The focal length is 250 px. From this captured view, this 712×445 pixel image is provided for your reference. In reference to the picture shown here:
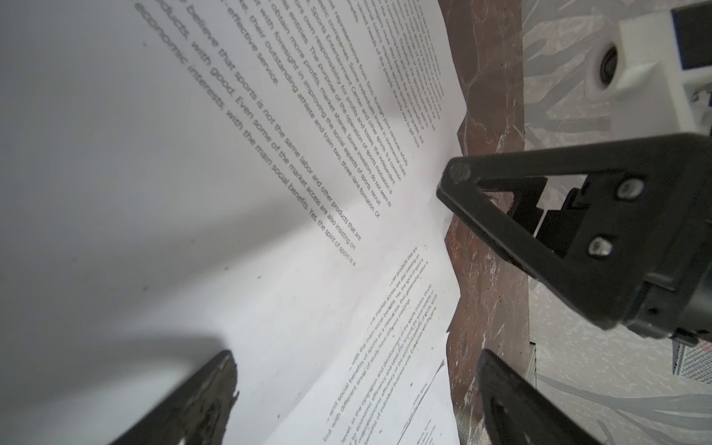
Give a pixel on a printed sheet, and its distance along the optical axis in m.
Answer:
(231, 154), 0.094 m

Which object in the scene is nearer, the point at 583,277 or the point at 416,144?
the point at 583,277

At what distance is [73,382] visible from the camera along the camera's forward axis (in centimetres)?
6.8

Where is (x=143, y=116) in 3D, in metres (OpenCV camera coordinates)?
(-0.064, -0.030, 0.076)

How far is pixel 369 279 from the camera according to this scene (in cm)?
15.4

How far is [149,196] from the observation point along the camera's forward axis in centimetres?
7.7

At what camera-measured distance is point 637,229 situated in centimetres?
8.7

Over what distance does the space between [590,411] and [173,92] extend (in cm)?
91.9

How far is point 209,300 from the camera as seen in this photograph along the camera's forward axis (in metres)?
0.091

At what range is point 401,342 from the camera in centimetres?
18.5

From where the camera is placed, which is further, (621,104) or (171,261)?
(621,104)

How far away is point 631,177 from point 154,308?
0.168m

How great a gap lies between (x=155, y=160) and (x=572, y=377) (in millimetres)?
850

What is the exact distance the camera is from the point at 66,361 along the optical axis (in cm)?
6.7

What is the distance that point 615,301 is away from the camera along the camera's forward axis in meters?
0.088

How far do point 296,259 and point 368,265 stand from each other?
0.052m

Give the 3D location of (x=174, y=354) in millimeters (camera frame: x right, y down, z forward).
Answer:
(-61, 42, 84)

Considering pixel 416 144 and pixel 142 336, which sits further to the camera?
pixel 416 144
